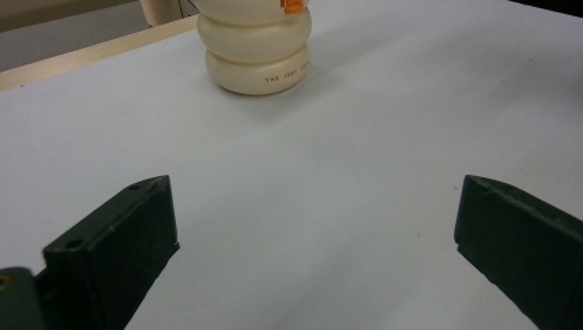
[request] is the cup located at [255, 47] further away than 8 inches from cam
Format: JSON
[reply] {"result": true}
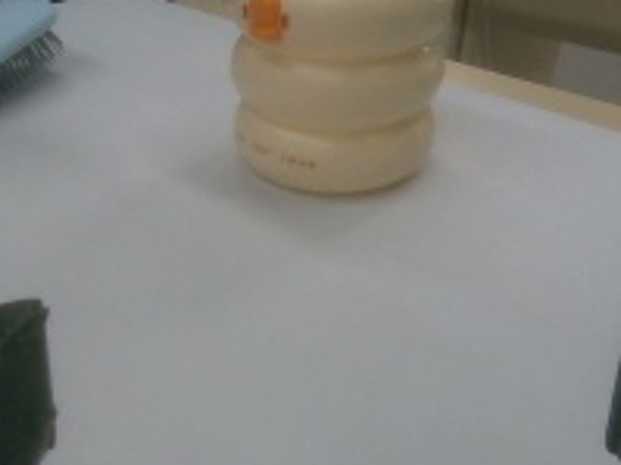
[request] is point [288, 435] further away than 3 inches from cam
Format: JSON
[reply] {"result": true}
